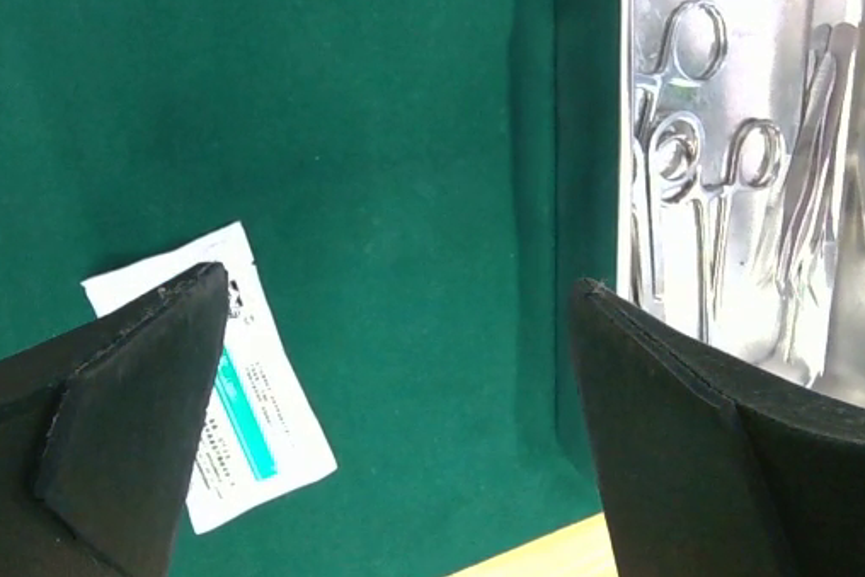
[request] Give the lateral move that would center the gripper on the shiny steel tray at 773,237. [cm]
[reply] right by 15.7
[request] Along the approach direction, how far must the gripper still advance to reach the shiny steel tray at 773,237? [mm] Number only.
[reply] 90
